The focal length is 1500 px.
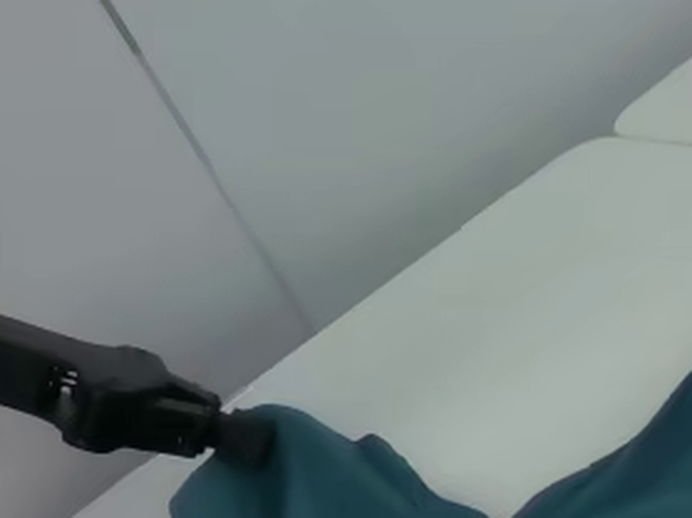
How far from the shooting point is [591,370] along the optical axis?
66.6 cm

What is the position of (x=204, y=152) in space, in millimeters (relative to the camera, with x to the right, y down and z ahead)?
(-83, -62, 876)

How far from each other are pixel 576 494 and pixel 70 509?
0.383 m

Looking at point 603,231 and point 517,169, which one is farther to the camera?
point 517,169

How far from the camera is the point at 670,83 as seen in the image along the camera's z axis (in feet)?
2.945

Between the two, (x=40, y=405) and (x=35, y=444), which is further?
(x=35, y=444)

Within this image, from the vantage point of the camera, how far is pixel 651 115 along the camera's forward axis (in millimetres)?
872

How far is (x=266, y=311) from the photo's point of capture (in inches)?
35.80

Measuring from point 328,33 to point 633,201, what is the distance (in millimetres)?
212

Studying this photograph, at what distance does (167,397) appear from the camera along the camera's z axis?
0.643 meters

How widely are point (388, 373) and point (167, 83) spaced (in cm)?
21.9

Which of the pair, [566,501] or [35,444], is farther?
[35,444]

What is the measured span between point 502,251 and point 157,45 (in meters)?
0.228

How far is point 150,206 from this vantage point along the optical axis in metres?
0.872

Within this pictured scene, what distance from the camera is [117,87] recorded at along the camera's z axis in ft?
2.792

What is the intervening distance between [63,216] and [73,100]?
0.067m

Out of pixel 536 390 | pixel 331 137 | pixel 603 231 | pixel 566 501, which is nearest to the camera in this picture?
pixel 566 501

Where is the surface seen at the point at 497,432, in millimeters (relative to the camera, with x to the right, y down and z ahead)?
(67, 76, 664)

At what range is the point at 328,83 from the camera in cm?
88.7

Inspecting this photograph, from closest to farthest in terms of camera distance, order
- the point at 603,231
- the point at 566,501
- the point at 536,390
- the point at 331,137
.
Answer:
the point at 566,501
the point at 536,390
the point at 603,231
the point at 331,137

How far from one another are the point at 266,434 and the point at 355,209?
10.67 inches

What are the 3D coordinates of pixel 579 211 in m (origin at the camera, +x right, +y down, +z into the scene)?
(0.127, -0.026, 0.813)

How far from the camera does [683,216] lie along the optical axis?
0.743m
